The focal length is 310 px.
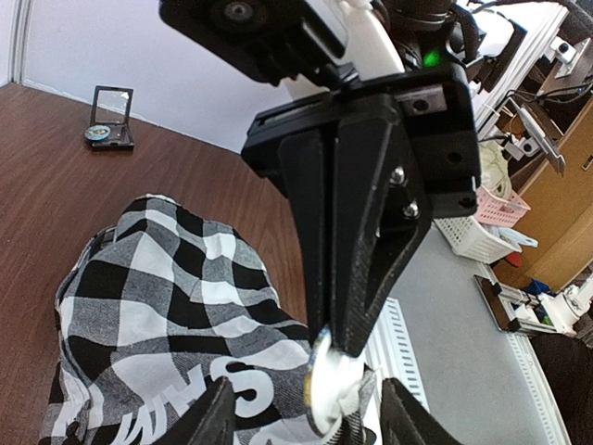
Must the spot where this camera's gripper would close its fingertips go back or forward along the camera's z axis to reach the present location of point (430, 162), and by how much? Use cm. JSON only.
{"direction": "forward", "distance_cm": 2.9}

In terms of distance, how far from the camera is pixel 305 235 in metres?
0.10

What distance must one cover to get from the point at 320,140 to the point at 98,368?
204 millimetres

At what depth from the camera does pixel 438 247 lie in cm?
70.3

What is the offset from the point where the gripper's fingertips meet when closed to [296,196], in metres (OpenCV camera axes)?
(-0.004, -0.066, 0.016)

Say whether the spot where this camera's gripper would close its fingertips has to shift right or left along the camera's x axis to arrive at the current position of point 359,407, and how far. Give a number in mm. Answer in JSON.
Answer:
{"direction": "right", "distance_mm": 18}

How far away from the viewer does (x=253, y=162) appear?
0.14 m

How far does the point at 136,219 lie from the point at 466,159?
0.28 meters

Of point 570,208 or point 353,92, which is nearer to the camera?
point 353,92

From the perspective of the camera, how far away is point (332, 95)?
0.402 ft

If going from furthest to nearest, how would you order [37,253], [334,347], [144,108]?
[144,108] → [37,253] → [334,347]

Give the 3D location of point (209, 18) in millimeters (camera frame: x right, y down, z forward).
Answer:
(-25, -57, 68)

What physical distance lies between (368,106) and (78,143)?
18.95 inches

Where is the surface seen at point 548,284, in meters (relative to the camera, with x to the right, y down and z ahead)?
(2.130, 0.450, 2.128)

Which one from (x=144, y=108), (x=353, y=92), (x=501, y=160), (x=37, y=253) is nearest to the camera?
(x=353, y=92)

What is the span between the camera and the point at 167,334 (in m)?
0.22

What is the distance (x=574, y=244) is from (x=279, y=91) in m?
2.63

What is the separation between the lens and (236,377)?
135mm

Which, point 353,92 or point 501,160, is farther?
point 501,160

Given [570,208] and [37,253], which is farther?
[570,208]

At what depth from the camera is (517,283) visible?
84.82 inches

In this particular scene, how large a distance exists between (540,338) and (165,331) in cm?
83.6

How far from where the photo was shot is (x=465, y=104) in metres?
0.10

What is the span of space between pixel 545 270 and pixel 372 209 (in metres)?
2.83

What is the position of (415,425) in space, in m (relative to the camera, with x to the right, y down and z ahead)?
(0.027, 0.047, 0.063)

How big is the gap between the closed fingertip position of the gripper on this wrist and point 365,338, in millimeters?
27

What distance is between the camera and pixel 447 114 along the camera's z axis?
10.7 cm
